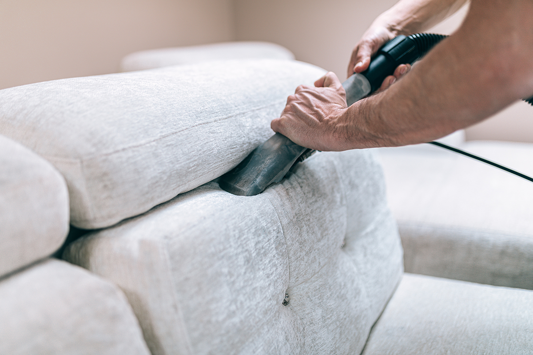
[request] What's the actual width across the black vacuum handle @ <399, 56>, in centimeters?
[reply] around 4.4cm
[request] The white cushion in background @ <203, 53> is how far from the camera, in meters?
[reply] around 1.401m
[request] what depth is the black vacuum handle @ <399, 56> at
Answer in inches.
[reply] around 30.2in
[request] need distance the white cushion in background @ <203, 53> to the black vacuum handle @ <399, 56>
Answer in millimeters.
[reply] around 767mm
